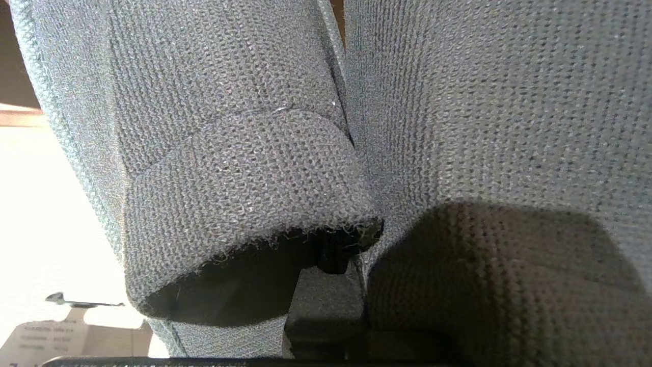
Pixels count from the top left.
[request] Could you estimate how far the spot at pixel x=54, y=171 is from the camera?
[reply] Its depth is about 0.739 m.
